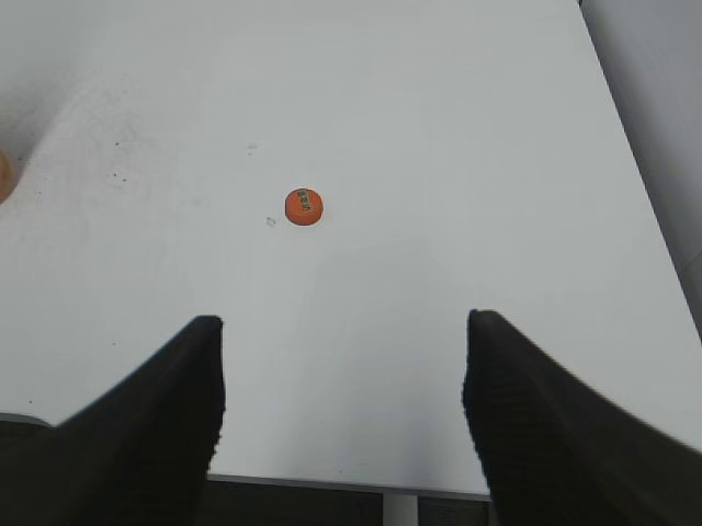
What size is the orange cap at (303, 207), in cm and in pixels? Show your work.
True size ~ 2.9 cm
Endpoints: (285, 207), (323, 207)
Size in the image = 323 - 285 = 38 px
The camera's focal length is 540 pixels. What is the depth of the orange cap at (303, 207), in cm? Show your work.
Depth = focal length * true size / size in the image = 540 * 2.9 / 38 = 41.2 cm
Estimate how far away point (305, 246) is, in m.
0.41
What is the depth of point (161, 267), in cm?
38.5
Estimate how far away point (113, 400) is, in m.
0.08
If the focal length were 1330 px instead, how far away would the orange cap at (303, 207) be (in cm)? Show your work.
Depth = focal length * true size / size in the image = 1330 * 2.9 / 38 = 101.5 cm
